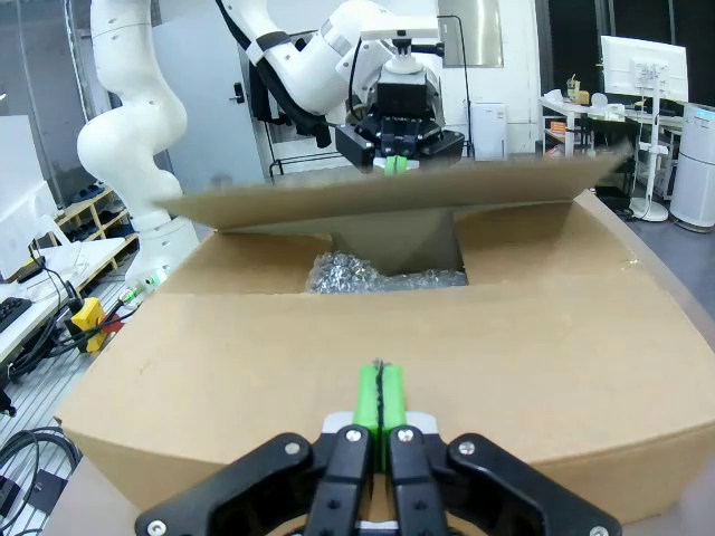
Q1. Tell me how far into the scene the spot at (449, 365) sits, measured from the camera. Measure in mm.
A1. Its depth is about 176mm.

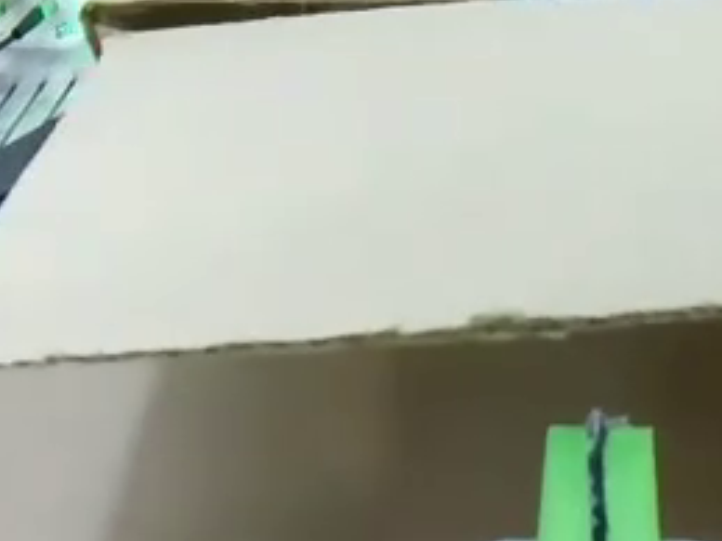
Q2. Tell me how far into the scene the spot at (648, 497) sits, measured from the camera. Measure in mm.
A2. Its depth is about 124mm.

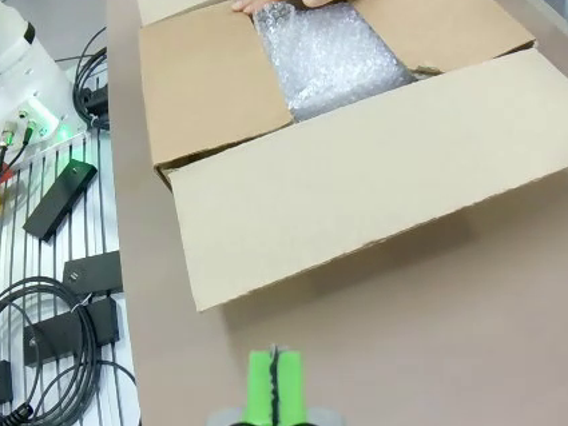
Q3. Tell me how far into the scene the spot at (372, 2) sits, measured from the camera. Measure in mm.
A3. Its depth is about 473mm.

